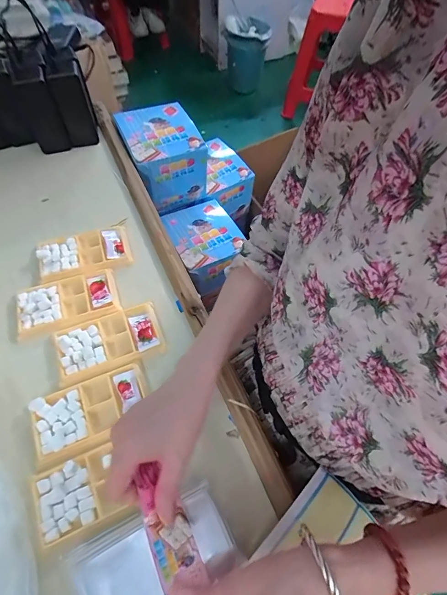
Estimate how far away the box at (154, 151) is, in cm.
73.4
